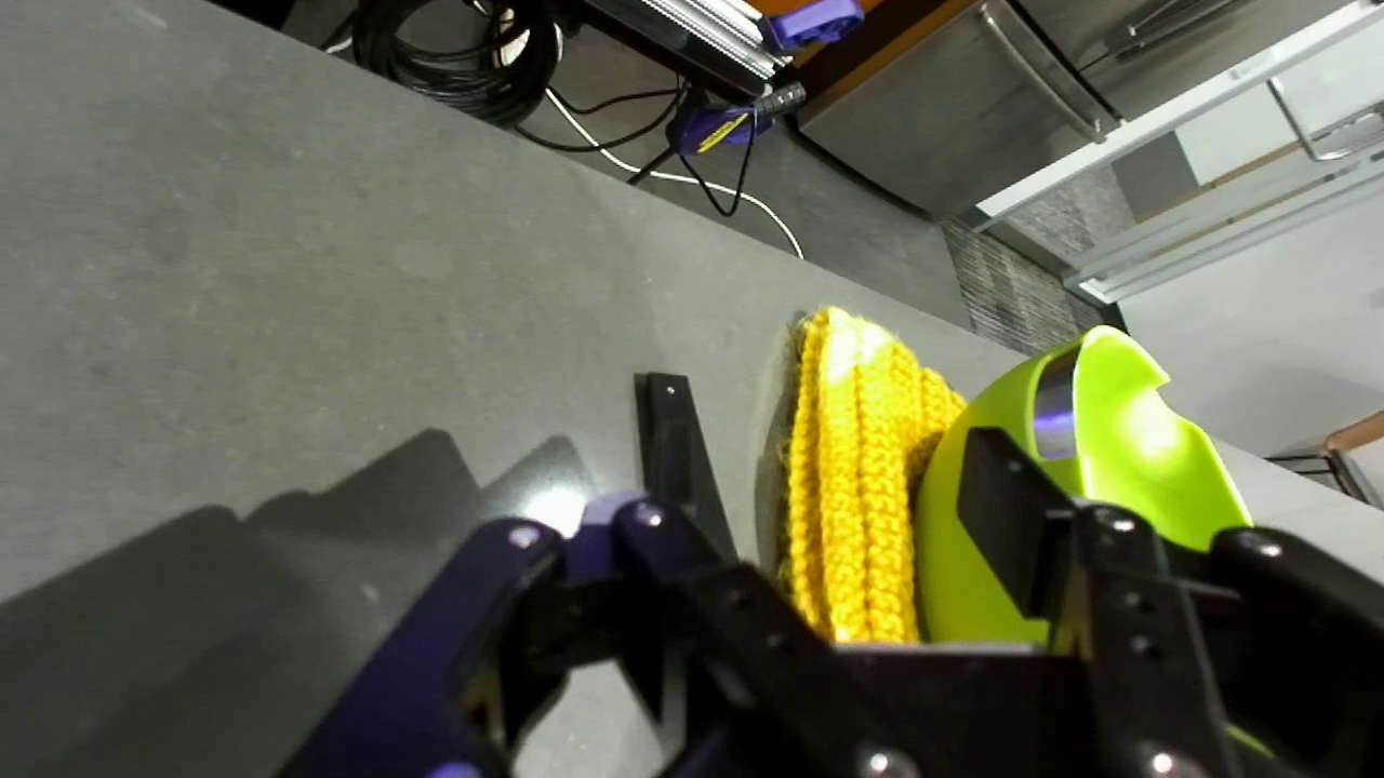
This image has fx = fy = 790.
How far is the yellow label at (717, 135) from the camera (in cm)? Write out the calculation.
Real size ≈ 5.1 cm
Edges: (697, 152), (744, 114)
Size in the image = √((744 − 697)² + (152 − 114)²) = 60 px
Depth = focal length × real size / size in the image = 790 × 5.1 / 60 = 67.1 cm
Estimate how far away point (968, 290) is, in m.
3.033
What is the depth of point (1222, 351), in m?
3.804
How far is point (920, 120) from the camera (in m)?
2.457
